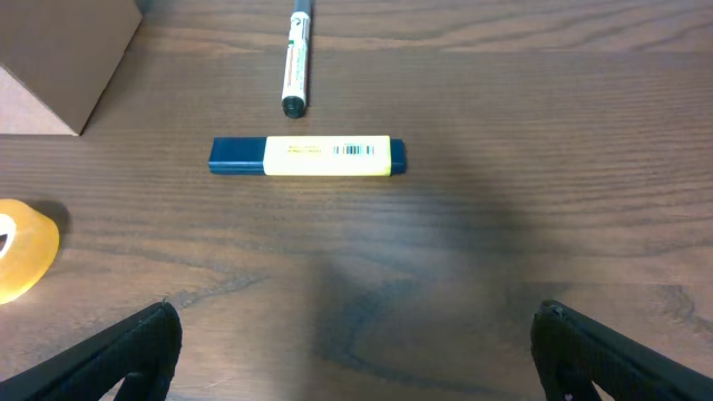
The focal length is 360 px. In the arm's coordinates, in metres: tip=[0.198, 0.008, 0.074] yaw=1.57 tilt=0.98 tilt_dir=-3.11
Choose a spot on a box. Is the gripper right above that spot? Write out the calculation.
Box: pixel (65, 37)
Spot straight below the gripper: (360, 369)
Offset right in the image ≈ -0.192 m
Offset up in the image ≈ 0.191 m
Image right, in the arm's axes = (cos(yaw), sin(yaw)) = (cos(1.57), sin(1.57)) = (0.001, 1.000)
Image up, in the arm's axes = (-sin(yaw), cos(yaw)) = (-1.000, 0.001)
Move = offset right × image right + offset up × image up = -0.192 × (0.001, 1.000) + 0.191 × (-1.000, 0.001) = (-0.191, -0.192) m
Target = tip + move = (0.198, 0.008) + (-0.191, -0.192) = (0.007, -0.184) m
Length of the move = √((-0.191)² + (-0.192)²) = 0.271 m
Lined up (within 0.02 m)? 0.271 ≥ 0.02, so no
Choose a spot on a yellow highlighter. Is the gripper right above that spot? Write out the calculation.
Yellow highlighter: pixel (269, 155)
Spot straight below the gripper: (360, 369)
Offset right in the image ≈ -0.054 m
Offset up in the image ≈ 0.113 m
Image right, in the arm's axes = (cos(yaw), sin(yaw)) = (cos(1.57), sin(1.57)) = (0.001, 1.000)
Image up, in the arm's axes = (-sin(yaw), cos(yaw)) = (-1.000, 0.001)
Move = offset right × image right + offset up × image up = -0.054 × (0.001, 1.000) + 0.113 × (-1.000, 0.001) = (-0.113, -0.054) m
Target = tip + move = (0.198, 0.008) + (-0.113, -0.054) = (0.085, -0.046) m
Length of the move = √((-0.113)² + (-0.054)²) = 0.125 m
Lined up (within 0.02 m)? 0.125 ≥ 0.02, so no
